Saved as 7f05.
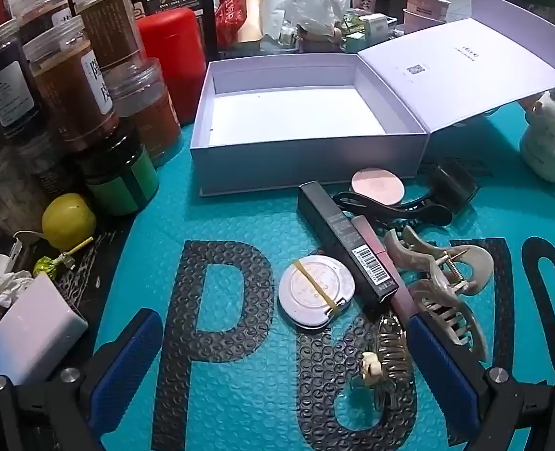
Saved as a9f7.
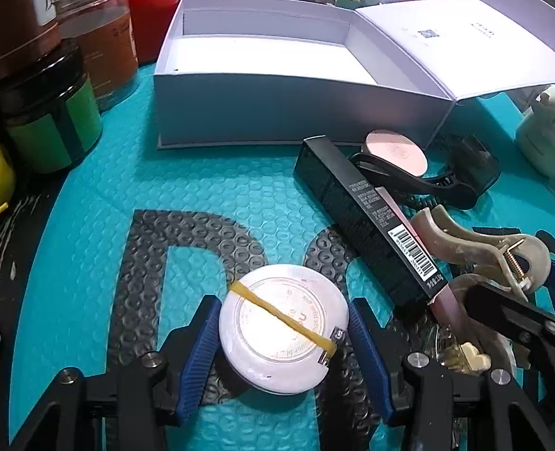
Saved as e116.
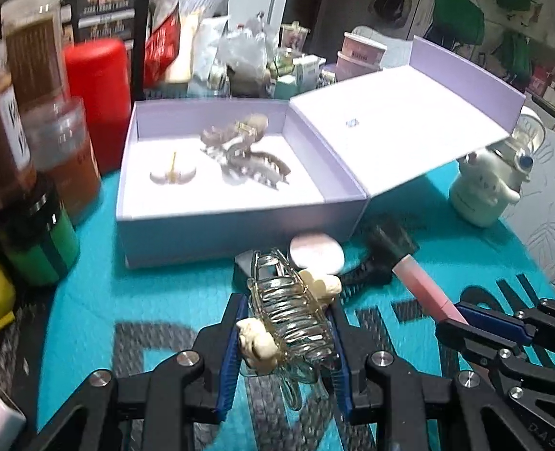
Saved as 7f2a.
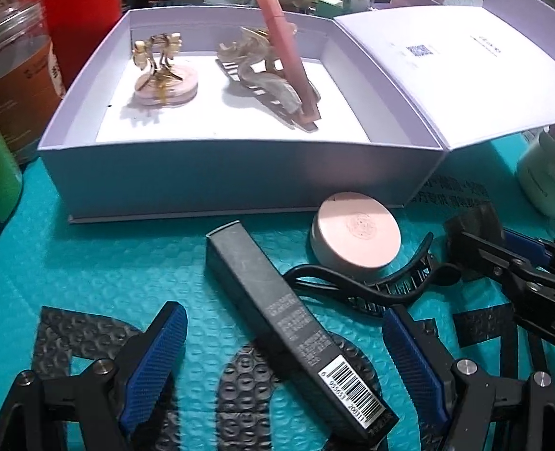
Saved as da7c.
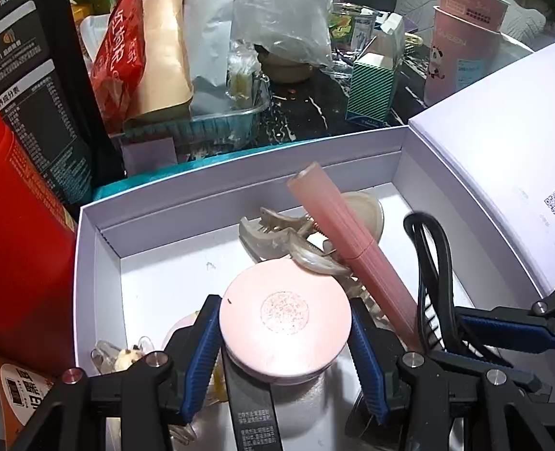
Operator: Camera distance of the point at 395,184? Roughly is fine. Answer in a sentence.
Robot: The camera sees the point at 395,184 at a depth of 0.22 m.
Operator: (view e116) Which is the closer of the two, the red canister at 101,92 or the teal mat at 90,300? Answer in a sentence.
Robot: In the depth comparison of the red canister at 101,92 and the teal mat at 90,300, the closer one is the teal mat.
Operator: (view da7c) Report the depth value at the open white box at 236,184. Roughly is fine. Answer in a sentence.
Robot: The z-distance from the camera to the open white box at 236,184 is 0.18 m.
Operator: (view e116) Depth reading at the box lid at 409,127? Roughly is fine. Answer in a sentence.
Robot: The z-distance from the camera to the box lid at 409,127 is 0.31 m.
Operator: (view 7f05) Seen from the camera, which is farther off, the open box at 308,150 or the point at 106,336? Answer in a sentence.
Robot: Between the open box at 308,150 and the point at 106,336, the one lying at greater depth is the open box at 308,150.
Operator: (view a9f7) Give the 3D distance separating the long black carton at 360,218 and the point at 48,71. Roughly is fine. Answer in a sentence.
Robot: Between the long black carton at 360,218 and the point at 48,71, the distance is 0.20 m.
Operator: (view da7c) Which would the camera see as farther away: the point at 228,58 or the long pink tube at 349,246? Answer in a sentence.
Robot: Comparing how far the point at 228,58 and the long pink tube at 349,246 are from the camera, the farther is the point at 228,58.
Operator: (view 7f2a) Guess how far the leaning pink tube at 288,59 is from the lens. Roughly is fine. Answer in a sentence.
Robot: The estimated depth of the leaning pink tube at 288,59 from the camera is 0.20 m.
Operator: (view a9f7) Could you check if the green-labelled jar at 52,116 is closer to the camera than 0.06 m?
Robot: No
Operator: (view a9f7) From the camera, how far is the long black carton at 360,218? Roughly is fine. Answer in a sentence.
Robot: From where the picture was taken, the long black carton at 360,218 is about 0.15 m away.
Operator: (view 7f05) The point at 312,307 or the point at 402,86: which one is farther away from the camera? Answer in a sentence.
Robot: Of the point at 312,307 and the point at 402,86, the camera is farther from the point at 402,86.
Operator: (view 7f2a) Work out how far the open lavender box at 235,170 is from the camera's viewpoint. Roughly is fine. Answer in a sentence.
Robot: The estimated depth of the open lavender box at 235,170 from the camera is 0.14 m.
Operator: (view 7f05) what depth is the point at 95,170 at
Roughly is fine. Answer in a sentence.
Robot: The distance between the lens and the point at 95,170 is 0.23 m.
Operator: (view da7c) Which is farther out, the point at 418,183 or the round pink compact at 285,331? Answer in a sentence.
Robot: In terms of distance to the camera, between the point at 418,183 and the round pink compact at 285,331 the larger belongs to the point at 418,183.
